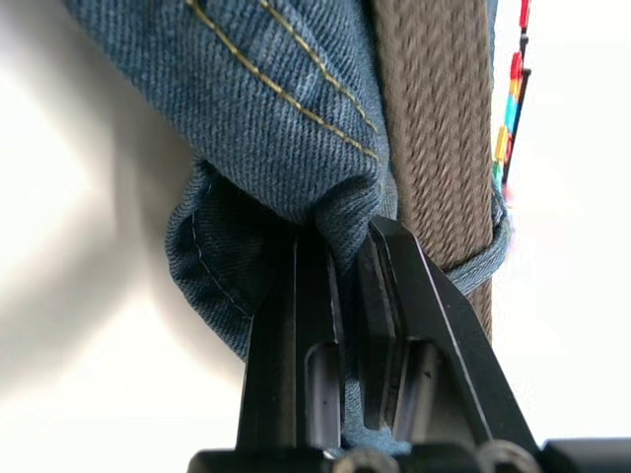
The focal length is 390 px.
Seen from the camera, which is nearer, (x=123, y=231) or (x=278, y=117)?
(x=278, y=117)

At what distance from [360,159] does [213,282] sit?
0.045 meters

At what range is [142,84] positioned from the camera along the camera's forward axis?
0.062 meters

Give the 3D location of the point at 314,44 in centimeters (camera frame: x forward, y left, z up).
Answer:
(6.1, 0.0, 3.0)

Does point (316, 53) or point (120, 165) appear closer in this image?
point (316, 53)

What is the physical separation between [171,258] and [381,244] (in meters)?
0.046

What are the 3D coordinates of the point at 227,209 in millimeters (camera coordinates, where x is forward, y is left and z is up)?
(86, 19, 5)

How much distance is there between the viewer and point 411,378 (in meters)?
0.062

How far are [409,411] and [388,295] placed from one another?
2.0cm

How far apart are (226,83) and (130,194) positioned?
0.044m

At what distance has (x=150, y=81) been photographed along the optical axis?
0.203ft

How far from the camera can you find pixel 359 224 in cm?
7.0

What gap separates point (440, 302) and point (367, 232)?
0.018 metres

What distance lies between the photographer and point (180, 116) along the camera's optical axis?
0.066m

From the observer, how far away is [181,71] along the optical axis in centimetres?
6.2

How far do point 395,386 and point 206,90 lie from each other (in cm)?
5.8

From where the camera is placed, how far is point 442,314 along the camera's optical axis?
0.203 feet

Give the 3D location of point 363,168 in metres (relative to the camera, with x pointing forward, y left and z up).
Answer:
(0.068, -0.009, 0.011)

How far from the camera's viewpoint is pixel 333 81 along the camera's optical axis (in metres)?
0.063

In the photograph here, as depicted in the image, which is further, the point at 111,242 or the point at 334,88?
the point at 111,242

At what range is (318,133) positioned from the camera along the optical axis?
0.063 m
